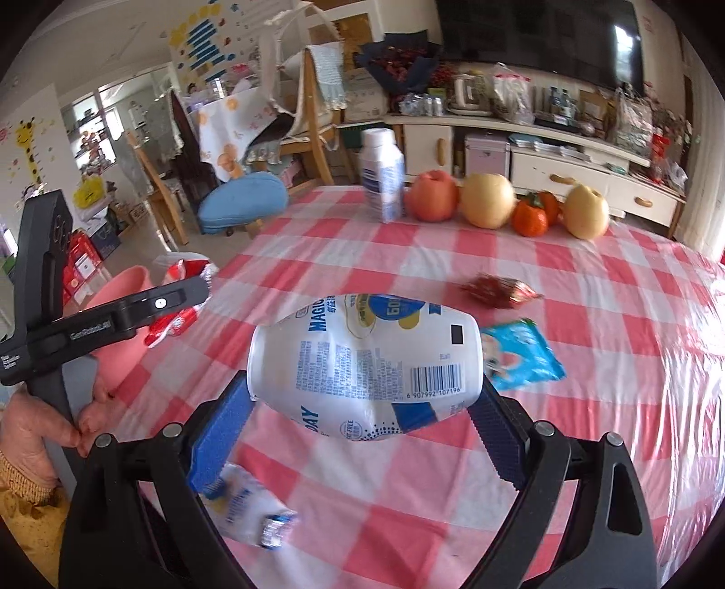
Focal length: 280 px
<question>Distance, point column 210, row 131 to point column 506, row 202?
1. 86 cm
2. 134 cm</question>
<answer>2</answer>
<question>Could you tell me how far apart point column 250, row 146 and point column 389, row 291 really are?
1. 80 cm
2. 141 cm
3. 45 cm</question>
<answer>2</answer>
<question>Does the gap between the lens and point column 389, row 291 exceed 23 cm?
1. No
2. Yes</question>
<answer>2</answer>
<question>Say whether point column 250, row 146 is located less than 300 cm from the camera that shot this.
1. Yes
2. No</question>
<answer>1</answer>
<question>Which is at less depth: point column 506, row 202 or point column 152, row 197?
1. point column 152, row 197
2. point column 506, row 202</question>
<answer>2</answer>
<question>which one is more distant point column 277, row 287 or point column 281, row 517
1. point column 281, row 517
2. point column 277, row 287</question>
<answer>2</answer>
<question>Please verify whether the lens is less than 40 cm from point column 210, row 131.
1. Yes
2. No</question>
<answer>2</answer>
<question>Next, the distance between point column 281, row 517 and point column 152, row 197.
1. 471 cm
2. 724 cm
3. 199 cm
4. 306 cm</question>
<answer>3</answer>
